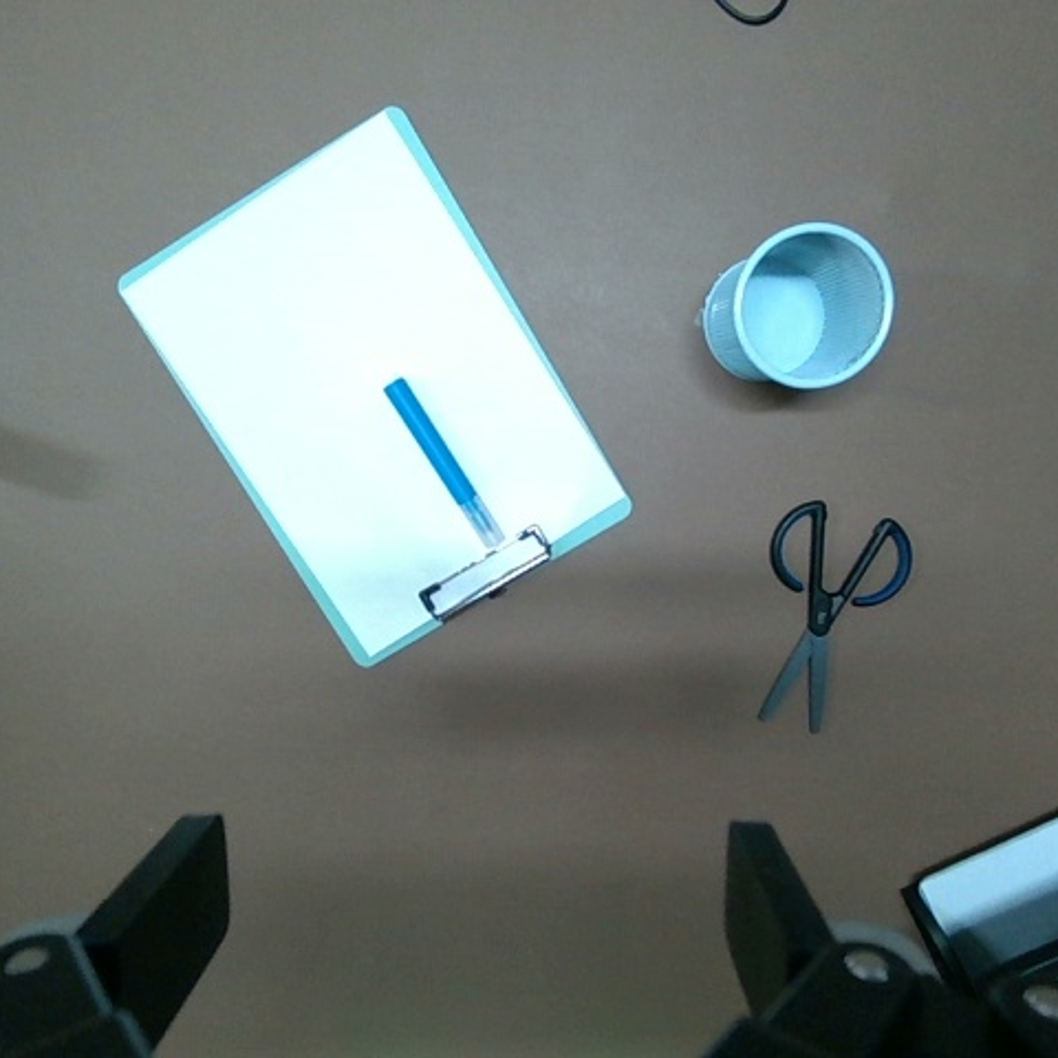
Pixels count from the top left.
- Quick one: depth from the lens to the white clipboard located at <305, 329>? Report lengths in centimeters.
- The camera is 56.7 centimeters from the white clipboard located at <305, 329>.
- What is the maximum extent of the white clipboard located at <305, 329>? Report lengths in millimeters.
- About 310 millimeters, I think.
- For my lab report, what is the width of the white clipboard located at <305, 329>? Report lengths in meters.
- 0.221 meters or so.
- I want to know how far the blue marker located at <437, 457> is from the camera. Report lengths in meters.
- The depth is 0.564 meters.
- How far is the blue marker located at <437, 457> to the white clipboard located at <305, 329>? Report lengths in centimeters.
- The distance is about 12.3 centimeters.
